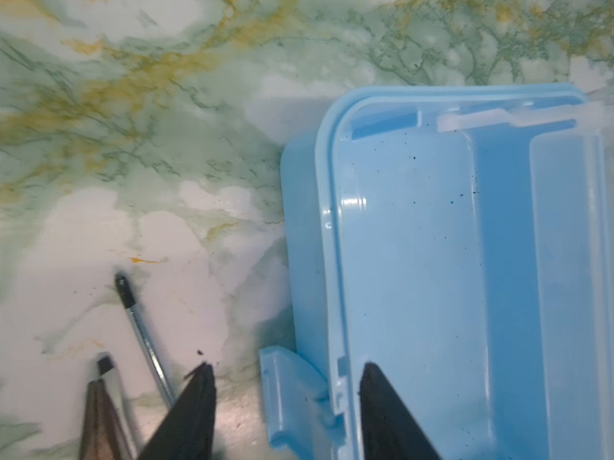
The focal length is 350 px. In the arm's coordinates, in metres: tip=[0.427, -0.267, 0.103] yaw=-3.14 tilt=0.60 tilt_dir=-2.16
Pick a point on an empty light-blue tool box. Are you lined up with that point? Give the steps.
Empty light-blue tool box: at (438, 271)
Where the gripper would land if lowered straight down: (220, 292)
Gap right in the image ≈ 0.140 m
Gap up in the image ≈ 0.000 m
Image right, in the arm's axes = (cos(yaw), sin(yaw)) = (cos(-3.14), sin(-3.14)) = (-1.000, -0.002)
Image up, in the arm's axes = (-sin(yaw), cos(yaw)) = (0.002, -1.000)
Move = gap right × image right + gap up × image up = 0.140 × (-1.000, -0.002) + 0.000 × (0.002, -1.000) = (-0.140, 0.000) m
Target = tip + move = (0.427, -0.267) + (-0.140, 0.000) = (0.287, -0.267) m
Distance to move = √((-0.140)² + 0.000²) = 0.140 m
Lined up (within 0.02 m)? 0.140 ≥ 0.02, so no
